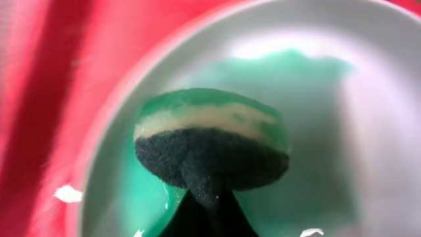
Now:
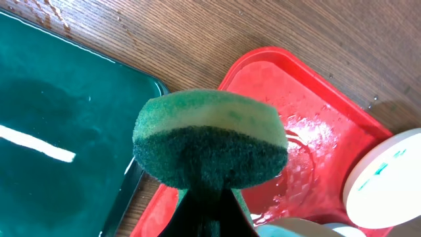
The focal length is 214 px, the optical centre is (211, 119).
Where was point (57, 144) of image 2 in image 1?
out of view
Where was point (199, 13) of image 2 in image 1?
out of view
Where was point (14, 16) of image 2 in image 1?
out of view
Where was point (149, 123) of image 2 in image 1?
moved
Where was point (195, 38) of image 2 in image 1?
out of view
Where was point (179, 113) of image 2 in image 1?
moved
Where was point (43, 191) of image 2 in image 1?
out of view
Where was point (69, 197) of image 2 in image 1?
out of view
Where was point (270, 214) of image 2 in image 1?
out of view
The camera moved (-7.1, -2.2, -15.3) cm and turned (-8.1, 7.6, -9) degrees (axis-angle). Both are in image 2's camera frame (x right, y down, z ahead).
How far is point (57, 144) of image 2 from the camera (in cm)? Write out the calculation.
Match in image 1: out of view, so can't triangulate
Estimated depth ≈ 20.1 cm
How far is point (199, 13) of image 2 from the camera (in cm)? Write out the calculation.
Match in image 1: out of view, so can't triangulate
Estimated depth ≈ 19.6 cm
